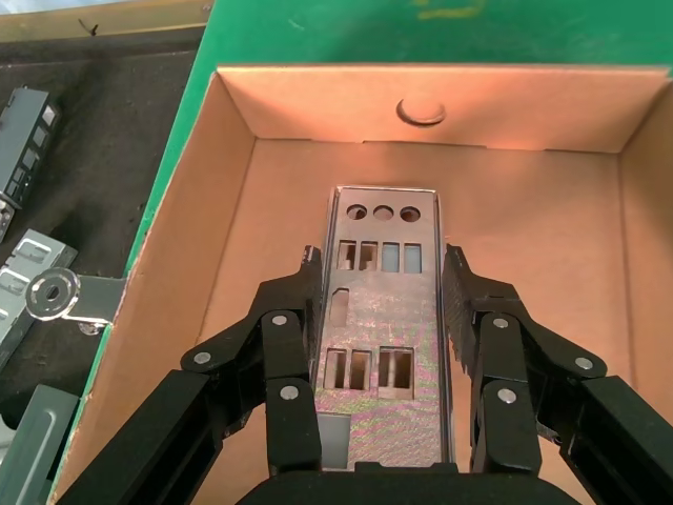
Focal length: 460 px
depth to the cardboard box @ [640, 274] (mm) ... 193
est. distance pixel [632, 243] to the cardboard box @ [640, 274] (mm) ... 17
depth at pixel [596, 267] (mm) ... 206
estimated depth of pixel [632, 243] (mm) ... 202
